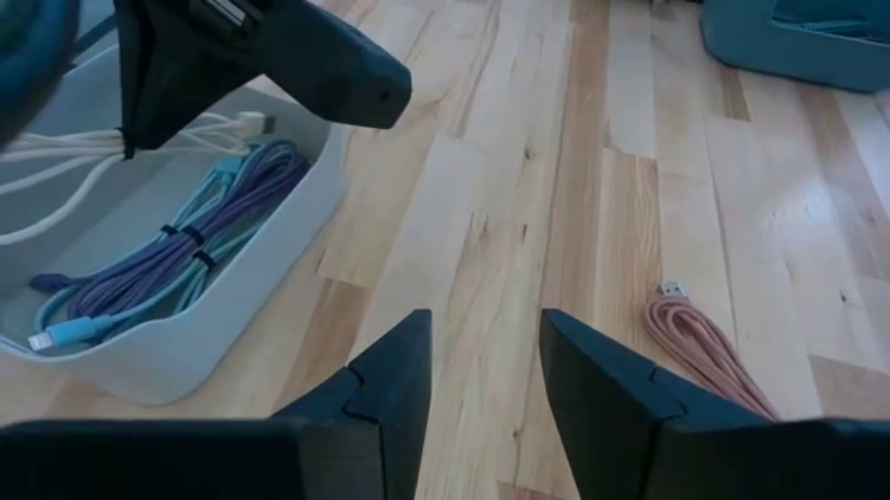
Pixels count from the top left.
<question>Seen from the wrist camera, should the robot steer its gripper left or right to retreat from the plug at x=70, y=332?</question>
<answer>Right</answer>
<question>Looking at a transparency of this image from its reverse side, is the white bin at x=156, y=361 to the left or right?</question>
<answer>Right</answer>
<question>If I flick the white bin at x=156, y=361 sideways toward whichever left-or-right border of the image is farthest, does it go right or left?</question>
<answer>Right</answer>
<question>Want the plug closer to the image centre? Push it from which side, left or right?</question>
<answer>Left</answer>
